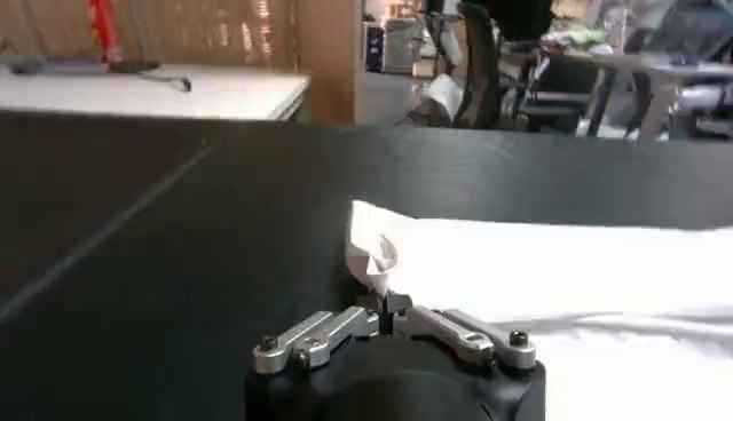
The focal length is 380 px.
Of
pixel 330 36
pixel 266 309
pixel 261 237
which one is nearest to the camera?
pixel 266 309

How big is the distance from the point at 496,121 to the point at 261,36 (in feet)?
3.227

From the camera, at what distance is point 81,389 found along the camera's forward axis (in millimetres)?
164

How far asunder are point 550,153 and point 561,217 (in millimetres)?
145

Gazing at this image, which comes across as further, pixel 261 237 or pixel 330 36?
pixel 330 36

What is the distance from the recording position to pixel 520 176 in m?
0.359

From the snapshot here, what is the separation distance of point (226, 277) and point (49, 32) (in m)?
1.523

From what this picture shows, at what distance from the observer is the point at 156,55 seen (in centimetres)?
124.6

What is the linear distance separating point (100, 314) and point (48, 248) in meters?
0.087

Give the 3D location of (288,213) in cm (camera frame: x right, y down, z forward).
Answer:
(-5.9, 0.2, 29.3)

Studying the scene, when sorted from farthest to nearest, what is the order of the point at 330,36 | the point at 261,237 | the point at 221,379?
the point at 330,36, the point at 261,237, the point at 221,379

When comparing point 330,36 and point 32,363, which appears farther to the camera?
point 330,36

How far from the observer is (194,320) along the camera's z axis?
0.651 feet

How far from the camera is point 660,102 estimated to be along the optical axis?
159.6cm

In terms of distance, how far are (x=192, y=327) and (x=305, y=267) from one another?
7.3 centimetres

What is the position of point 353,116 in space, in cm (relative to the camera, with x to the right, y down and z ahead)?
(-3.0, -26.8, 107.0)

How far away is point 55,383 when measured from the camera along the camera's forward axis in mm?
166

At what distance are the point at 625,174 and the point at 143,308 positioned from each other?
0.422 m

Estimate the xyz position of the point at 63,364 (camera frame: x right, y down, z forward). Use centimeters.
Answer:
(-13.9, 7.1, 17.4)

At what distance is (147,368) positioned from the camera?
0.173 metres

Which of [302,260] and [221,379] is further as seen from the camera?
[302,260]

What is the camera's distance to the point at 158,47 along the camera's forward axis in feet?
4.028

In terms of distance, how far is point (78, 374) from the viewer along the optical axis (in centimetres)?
17.0
